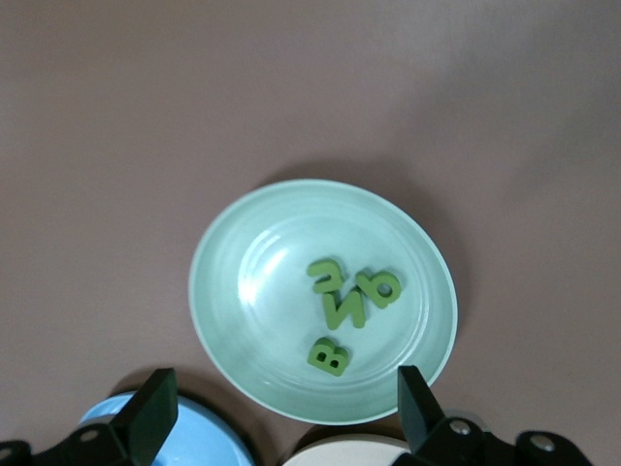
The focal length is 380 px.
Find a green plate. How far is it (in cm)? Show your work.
Location: (253, 252)
Opposite edges: (225, 376), (419, 226)
Size in the image = sqrt((419 - 225)^2 + (376 - 226)^2) = 245 px
Physical size ≈ 18.2 cm
Depth = focal length * physical size / size in the image = 380 * 18.2 / 245 = 28.2 cm
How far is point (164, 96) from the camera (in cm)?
29.1
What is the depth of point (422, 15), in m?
0.235
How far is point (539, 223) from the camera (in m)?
0.254
